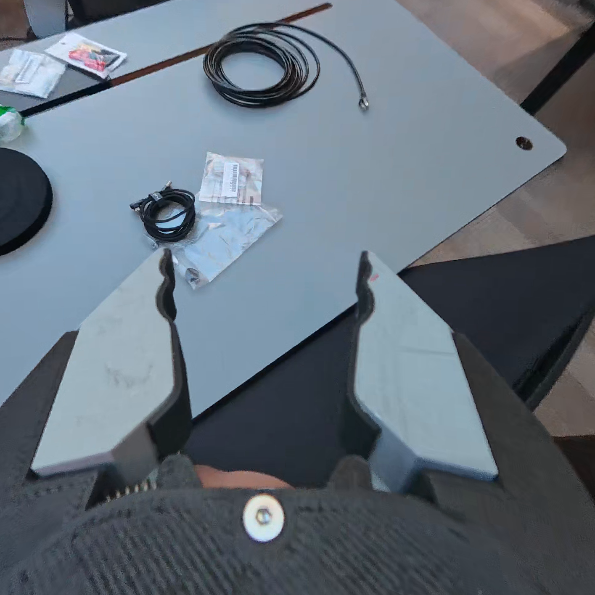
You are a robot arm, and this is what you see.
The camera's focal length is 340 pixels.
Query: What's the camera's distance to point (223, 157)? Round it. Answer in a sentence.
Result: The camera sees point (223, 157) at a depth of 23 inches.
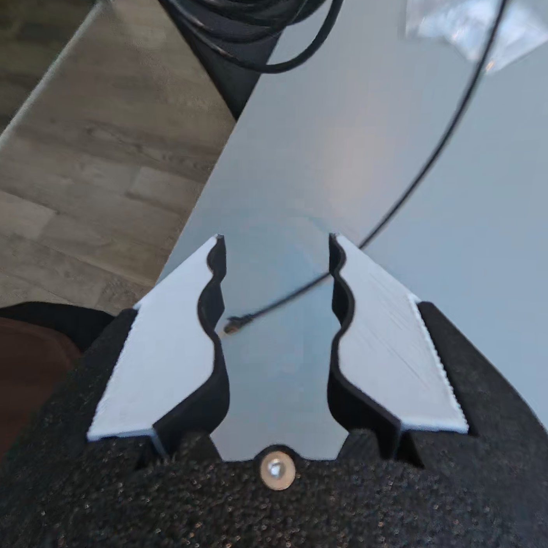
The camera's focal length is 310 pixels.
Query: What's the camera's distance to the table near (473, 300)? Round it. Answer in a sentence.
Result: The camera sees the table near (473, 300) at a depth of 12 inches.
